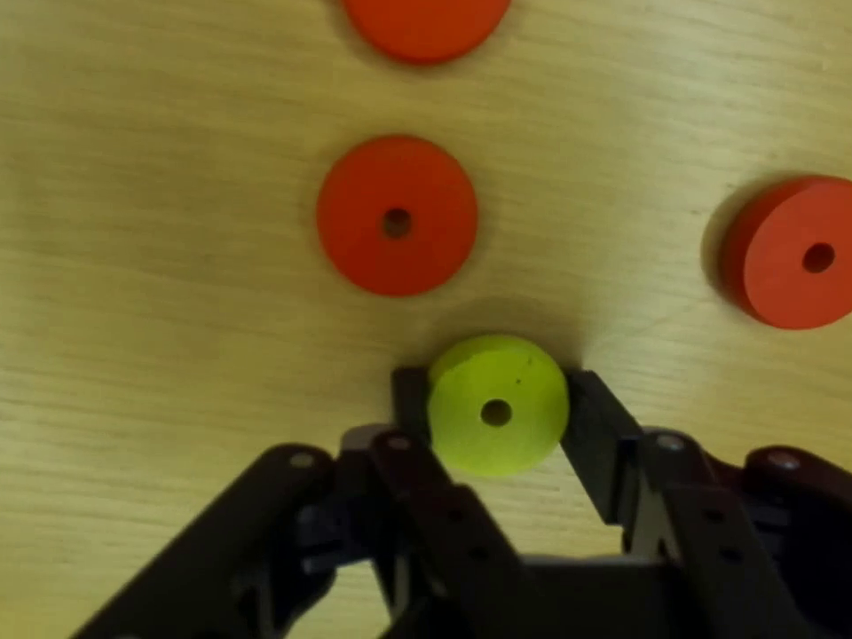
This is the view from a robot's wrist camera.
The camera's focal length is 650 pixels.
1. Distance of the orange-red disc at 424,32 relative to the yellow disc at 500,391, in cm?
About 8.1 centimetres.
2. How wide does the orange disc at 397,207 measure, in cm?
About 3.6 centimetres.
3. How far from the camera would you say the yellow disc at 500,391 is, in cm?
About 15.5 centimetres.
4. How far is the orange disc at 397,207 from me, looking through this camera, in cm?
About 14.6 centimetres.
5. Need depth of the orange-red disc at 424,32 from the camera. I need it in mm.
About 133 millimetres.
